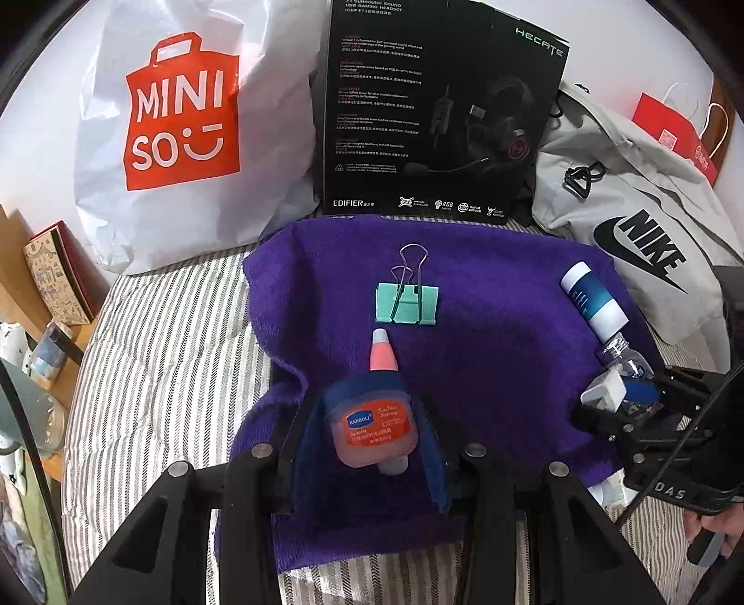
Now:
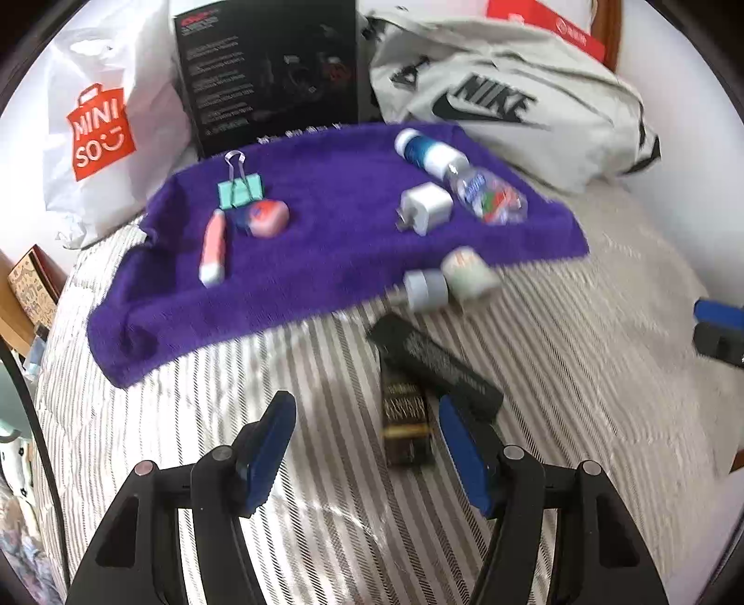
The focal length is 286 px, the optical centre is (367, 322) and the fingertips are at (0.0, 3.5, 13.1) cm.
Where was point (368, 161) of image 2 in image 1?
[532, 287]
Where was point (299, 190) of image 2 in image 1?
[467, 312]
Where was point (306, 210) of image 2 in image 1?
[480, 354]
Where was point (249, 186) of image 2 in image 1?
[422, 300]
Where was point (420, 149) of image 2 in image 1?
[590, 295]
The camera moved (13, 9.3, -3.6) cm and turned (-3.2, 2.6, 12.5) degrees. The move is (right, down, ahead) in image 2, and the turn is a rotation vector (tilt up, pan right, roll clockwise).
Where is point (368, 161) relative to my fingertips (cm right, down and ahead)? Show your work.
Match in image 1: (532, 287)
Lens distortion: too large to triangulate
Estimated depth ≈ 27.0 cm
Right of the camera ≈ 0.1 cm
Down from the camera ≈ -17.2 cm
From the fingertips = (right, down, depth) − fingertips = (0.1, -17.2, 27.0) − (0.0, 3.5, 13.1) = (0.1, -20.7, 13.9) cm
Would closing now pinch that exact spot? no
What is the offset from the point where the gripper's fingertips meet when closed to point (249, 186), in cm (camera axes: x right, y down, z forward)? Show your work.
Match in image 1: (422, 300)
Lens distortion: too large to triangulate
Estimated depth ≈ 22.6 cm
Right of the camera ≈ -10.9 cm
Down from the camera ≈ -12.6 cm
From the fingertips = (right, down, depth) − fingertips = (-10.9, -12.6, 22.6) − (0.0, 3.5, 13.1) = (-10.9, -16.1, 9.5) cm
Would closing now pinch that exact spot? no
